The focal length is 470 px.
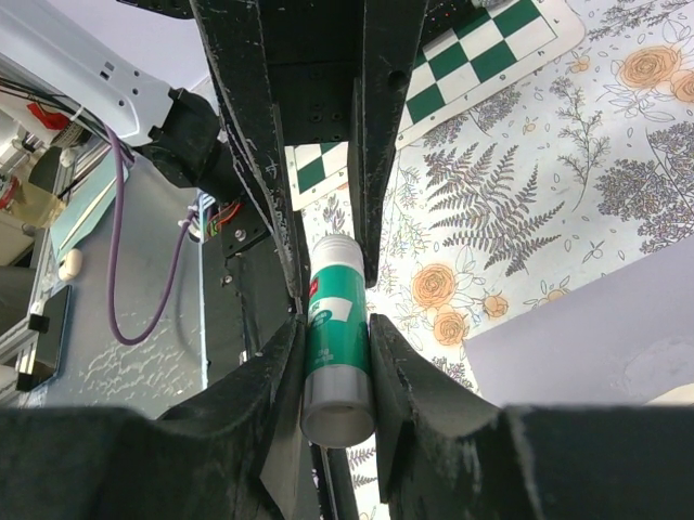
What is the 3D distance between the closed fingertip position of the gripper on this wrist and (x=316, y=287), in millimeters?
15

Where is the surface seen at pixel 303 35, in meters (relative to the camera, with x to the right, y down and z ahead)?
(-0.016, -0.084, 0.175)

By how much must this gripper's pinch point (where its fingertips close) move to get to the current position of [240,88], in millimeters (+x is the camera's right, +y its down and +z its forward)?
(-34, -79, 11)

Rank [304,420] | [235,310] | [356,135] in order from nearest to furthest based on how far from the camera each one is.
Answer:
1. [304,420]
2. [356,135]
3. [235,310]

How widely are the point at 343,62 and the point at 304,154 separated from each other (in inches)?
14.97

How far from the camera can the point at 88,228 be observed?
2.710 feet

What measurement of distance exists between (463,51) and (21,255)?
9.199 ft

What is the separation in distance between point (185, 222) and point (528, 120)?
0.449m

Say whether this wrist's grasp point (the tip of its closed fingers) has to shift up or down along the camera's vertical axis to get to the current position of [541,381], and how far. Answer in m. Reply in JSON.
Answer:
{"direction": "down", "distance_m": 0.062}

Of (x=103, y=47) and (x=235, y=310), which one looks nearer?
(x=103, y=47)

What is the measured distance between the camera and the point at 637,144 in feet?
1.130

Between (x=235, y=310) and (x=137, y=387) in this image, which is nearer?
(x=235, y=310)

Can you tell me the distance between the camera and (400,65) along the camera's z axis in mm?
165

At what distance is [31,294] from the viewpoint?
86.9cm

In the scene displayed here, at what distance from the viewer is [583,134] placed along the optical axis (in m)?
0.372

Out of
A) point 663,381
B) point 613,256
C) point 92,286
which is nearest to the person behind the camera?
point 663,381

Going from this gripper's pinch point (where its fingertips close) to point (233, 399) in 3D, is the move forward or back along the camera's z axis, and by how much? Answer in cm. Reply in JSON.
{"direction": "back", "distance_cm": 7.0}

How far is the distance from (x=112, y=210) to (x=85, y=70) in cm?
43.4

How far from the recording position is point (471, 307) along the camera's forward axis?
1.205 ft

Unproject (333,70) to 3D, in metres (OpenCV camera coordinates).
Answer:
(-0.006, -0.077, 0.191)

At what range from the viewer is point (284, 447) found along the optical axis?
8.9 cm

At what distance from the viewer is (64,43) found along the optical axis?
0.403 meters

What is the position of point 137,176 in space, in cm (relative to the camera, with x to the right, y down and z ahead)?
(-36.4, -14.6, 80.7)

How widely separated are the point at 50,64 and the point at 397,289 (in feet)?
1.178

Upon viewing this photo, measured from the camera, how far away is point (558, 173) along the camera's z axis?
370 mm

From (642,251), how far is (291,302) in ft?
1.002

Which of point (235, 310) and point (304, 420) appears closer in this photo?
point (304, 420)
